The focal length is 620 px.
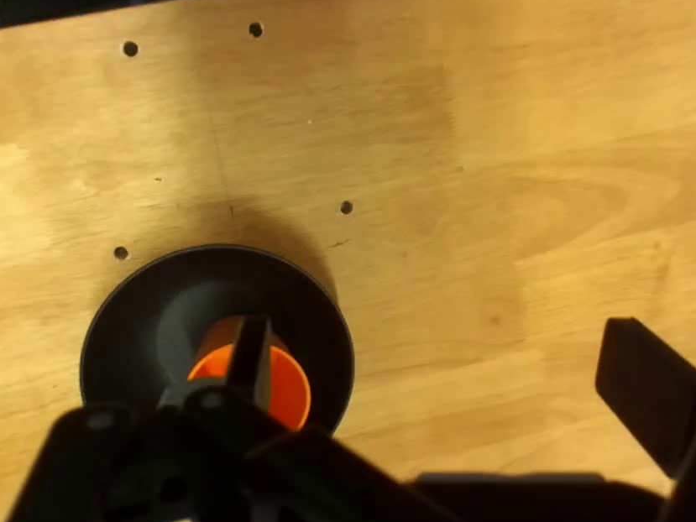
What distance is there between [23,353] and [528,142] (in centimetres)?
39.5

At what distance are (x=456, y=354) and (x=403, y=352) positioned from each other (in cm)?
4.4

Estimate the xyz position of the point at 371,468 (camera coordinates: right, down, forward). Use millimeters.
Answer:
(3, 30, 89)

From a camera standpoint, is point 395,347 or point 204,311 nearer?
point 204,311

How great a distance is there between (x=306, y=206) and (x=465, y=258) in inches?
5.10

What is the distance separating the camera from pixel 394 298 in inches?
18.52

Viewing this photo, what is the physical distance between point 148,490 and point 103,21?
14.15 inches

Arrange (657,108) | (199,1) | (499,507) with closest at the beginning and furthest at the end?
(499,507) < (199,1) < (657,108)

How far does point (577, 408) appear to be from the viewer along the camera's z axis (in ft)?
1.73

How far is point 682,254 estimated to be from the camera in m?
0.51

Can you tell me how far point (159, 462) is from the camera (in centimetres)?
10.8

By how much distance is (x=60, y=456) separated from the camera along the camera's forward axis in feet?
0.31

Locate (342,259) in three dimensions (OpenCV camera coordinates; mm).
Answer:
(-4, -1, 455)

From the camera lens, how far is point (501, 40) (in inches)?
17.28

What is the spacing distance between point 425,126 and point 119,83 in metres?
0.21

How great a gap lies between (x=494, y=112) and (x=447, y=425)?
0.25m

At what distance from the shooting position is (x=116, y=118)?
1.321ft

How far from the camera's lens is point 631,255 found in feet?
1.64

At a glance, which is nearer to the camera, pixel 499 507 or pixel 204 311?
pixel 499 507

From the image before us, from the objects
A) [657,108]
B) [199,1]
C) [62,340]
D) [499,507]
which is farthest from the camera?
[657,108]

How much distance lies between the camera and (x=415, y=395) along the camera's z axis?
495 millimetres

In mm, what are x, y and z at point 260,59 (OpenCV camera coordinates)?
(-58, -135, 411)

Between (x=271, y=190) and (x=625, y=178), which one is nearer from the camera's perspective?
(x=271, y=190)
